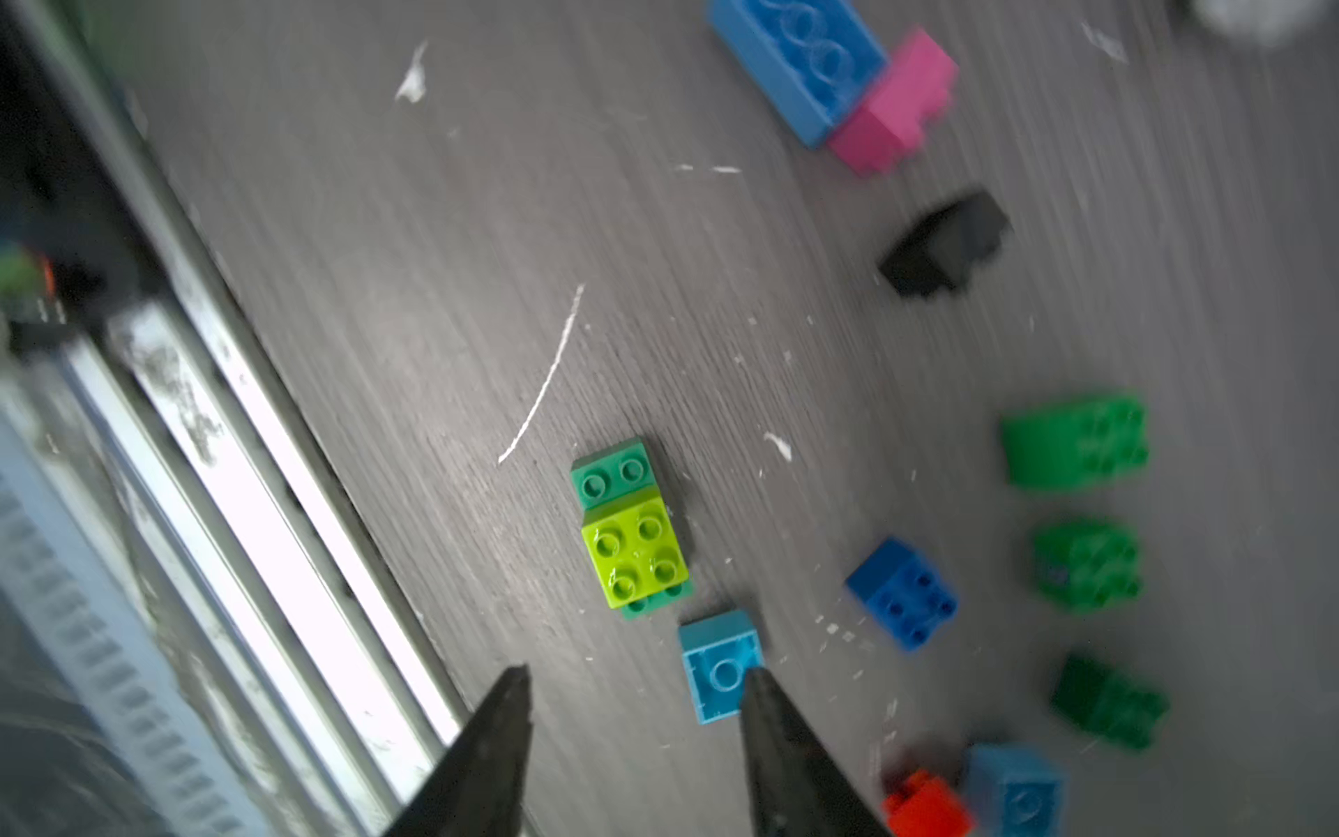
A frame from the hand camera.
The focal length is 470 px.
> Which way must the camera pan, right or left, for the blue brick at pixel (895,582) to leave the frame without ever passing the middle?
left
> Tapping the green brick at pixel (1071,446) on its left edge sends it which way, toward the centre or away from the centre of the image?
away from the centre
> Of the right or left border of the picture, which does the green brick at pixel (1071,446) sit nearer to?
right
